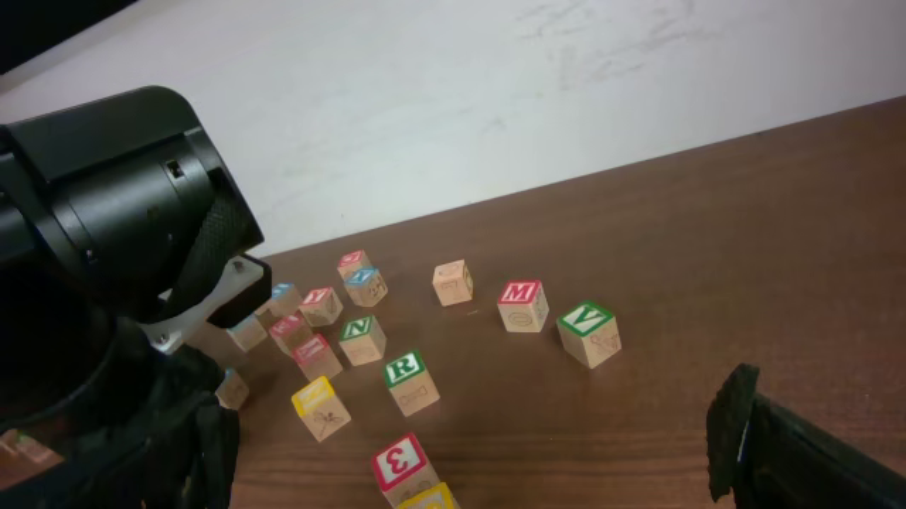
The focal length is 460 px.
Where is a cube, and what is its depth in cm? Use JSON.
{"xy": [524, 308], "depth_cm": 36.4}
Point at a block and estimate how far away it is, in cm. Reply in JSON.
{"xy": [589, 334], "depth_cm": 30.8}
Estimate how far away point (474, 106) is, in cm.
57.5
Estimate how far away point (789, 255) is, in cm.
34.7
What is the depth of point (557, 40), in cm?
52.0
